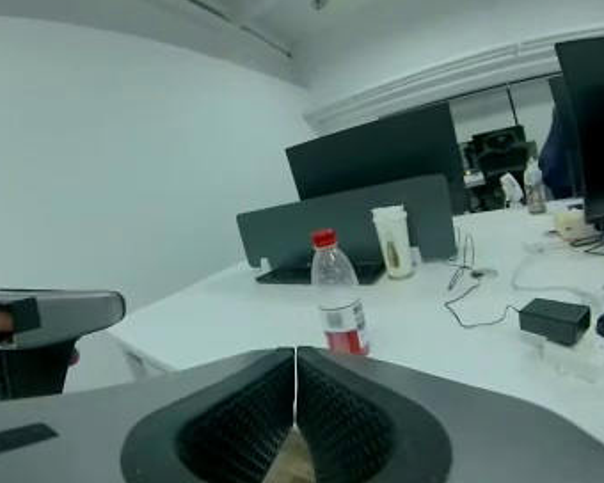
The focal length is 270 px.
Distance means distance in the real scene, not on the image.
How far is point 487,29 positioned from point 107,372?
14.360ft

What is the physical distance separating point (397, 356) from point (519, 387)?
7.49 inches

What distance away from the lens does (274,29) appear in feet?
9.358

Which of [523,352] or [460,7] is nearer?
[523,352]

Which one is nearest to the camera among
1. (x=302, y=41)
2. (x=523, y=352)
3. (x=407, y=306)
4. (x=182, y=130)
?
(x=523, y=352)

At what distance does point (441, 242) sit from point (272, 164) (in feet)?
6.981

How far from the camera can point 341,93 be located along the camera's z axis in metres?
3.112

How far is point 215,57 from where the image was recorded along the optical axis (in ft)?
6.913

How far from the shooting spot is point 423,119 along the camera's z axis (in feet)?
2.452

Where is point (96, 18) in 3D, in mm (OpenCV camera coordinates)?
(-1443, -1505, 1212)

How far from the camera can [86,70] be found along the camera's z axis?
1.205 m

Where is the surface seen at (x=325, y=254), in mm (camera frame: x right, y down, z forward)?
(32, 18, 359)

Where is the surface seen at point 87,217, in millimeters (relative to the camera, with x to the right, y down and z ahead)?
(-1181, -108, 1251)

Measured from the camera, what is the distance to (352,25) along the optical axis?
2.743 m

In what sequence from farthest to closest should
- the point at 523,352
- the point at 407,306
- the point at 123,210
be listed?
the point at 123,210 > the point at 407,306 > the point at 523,352

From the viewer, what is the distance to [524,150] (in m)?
2.054

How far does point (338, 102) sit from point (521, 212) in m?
2.639

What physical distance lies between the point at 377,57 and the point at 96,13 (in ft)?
9.564

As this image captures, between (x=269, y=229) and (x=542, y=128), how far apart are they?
3.335 m

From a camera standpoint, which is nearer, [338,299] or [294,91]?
[338,299]

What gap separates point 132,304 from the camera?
141.4cm

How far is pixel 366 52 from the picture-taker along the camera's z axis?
2784mm

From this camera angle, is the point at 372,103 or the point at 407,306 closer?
the point at 407,306
